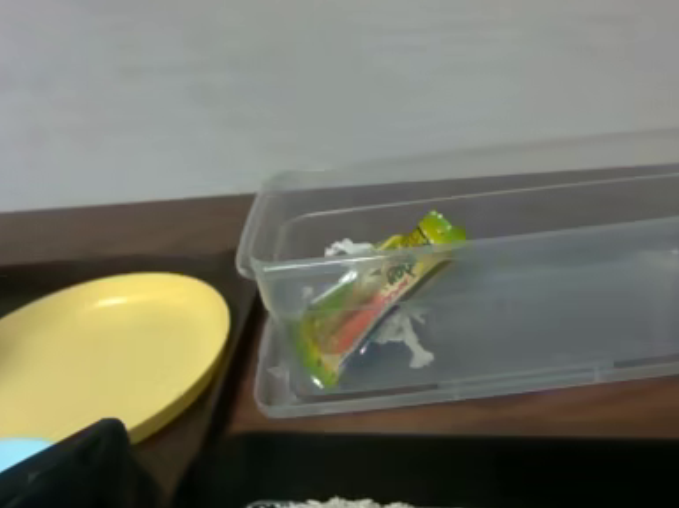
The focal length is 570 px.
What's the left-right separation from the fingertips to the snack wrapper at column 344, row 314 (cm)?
3.6 cm left

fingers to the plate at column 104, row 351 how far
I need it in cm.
36.9 cm

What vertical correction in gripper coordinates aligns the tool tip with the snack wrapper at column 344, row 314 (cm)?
9.8 cm down

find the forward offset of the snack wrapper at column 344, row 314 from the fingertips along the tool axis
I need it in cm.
21.9 cm

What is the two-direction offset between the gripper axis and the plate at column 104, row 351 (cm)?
21.1 cm left; 15.3 cm down

